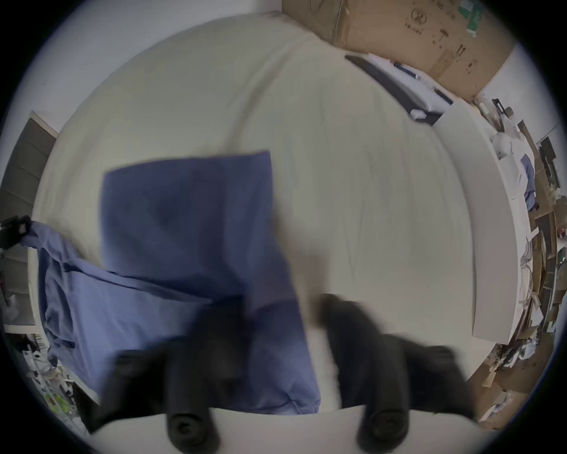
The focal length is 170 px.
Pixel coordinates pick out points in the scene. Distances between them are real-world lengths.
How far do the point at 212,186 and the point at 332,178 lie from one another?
0.08m

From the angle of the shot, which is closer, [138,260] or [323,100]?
[138,260]

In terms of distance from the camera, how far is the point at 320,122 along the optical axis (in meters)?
0.12

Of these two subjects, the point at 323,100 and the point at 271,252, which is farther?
the point at 323,100

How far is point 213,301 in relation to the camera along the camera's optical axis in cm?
9.4

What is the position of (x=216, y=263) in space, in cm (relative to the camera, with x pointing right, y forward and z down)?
(-4.1, 9.8, 2.3)

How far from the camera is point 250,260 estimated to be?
9.9cm

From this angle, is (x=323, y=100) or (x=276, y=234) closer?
(x=276, y=234)

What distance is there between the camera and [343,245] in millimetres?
105

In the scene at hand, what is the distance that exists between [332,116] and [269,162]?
0.249 feet

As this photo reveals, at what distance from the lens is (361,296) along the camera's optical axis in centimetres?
10.0

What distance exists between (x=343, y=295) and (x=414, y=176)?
0.12m

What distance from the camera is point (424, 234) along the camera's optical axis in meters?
0.11

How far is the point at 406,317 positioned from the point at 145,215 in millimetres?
214

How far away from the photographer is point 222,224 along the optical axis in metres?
0.10

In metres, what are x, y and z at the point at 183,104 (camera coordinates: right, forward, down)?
(-0.106, 0.126, -0.130)

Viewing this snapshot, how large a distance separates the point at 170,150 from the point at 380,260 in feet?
0.62

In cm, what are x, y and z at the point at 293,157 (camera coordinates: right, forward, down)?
(0.7, 11.4, -5.0)

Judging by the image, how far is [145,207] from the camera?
98 mm

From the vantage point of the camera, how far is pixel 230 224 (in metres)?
0.10

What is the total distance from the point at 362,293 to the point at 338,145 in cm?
11.1
